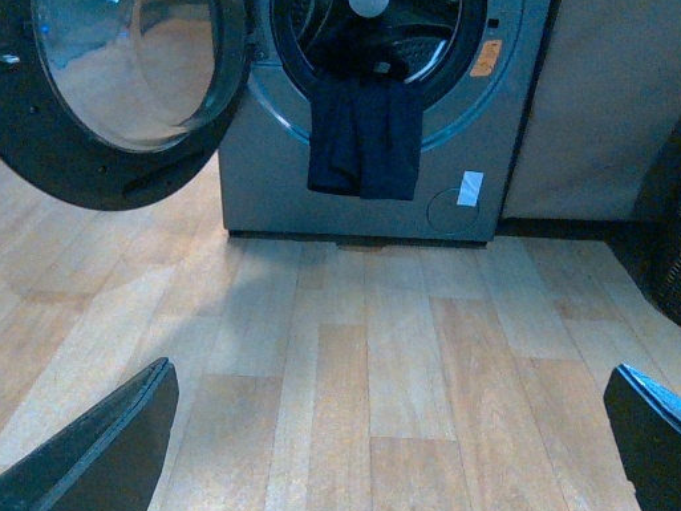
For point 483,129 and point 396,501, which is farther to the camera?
point 483,129

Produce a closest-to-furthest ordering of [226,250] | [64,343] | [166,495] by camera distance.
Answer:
[166,495] < [64,343] < [226,250]

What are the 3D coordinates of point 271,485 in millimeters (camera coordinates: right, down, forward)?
(-92, 307, 692)

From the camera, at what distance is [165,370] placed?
98 mm

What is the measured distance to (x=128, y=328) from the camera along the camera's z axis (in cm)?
94.9

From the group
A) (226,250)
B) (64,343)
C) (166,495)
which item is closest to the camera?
(166,495)

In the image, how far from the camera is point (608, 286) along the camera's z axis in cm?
115.9

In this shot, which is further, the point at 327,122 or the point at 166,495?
the point at 327,122

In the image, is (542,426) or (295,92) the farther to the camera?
(295,92)

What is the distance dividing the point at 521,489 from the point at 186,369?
544 mm

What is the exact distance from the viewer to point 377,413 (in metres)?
0.814

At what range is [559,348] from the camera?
972 millimetres

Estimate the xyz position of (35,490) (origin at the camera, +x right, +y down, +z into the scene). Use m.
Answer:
(-0.039, 0.030, 0.066)

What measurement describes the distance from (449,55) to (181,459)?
2.898 ft

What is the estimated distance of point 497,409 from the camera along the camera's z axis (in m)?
0.836

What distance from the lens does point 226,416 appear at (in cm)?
79.1

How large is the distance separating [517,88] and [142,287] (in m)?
0.853

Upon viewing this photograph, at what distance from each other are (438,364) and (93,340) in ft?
1.986

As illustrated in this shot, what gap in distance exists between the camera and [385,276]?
3.731 feet

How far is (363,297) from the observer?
106.7 cm

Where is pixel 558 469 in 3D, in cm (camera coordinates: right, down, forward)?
(31.3, 30.7, 74.4)

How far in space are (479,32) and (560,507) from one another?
839 millimetres
